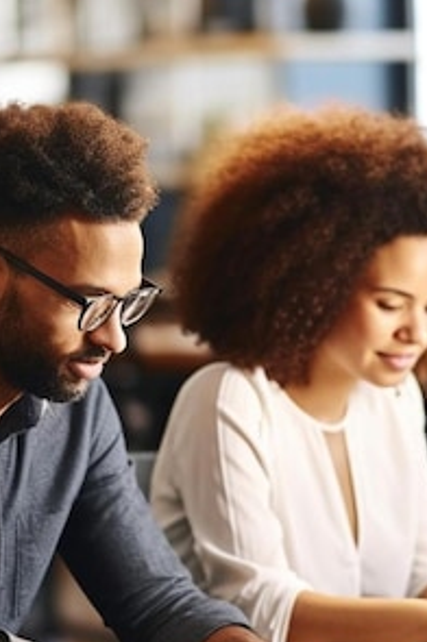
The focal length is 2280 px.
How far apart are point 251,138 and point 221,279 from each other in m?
0.21

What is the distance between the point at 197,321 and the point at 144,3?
689 centimetres

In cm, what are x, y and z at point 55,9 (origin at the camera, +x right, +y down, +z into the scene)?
(-72, -143, 1048)

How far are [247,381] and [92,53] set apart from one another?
23.6 ft

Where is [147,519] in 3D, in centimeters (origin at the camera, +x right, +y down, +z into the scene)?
(-8, 24, 279)

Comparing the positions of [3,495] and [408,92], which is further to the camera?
[408,92]

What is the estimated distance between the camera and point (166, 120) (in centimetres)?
1039

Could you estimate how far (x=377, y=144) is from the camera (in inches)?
128

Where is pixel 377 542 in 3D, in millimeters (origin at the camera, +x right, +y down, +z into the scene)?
(238, 321, 3284)

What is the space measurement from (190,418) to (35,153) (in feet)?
2.36

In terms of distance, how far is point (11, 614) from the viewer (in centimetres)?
261

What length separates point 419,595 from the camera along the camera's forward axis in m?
3.32

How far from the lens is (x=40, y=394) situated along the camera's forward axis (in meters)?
2.51

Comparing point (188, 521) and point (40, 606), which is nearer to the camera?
point (188, 521)

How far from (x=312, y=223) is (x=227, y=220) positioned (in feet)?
0.48

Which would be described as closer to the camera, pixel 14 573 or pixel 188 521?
pixel 14 573

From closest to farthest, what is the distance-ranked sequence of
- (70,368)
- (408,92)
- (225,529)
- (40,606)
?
(70,368) → (225,529) → (40,606) → (408,92)

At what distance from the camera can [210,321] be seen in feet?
10.9

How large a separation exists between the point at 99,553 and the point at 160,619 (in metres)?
0.13

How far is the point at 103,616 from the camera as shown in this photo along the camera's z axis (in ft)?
8.90

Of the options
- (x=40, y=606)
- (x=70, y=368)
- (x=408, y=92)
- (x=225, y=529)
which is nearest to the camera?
(x=70, y=368)

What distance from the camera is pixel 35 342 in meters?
2.48

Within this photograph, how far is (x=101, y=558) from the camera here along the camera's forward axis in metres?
2.74
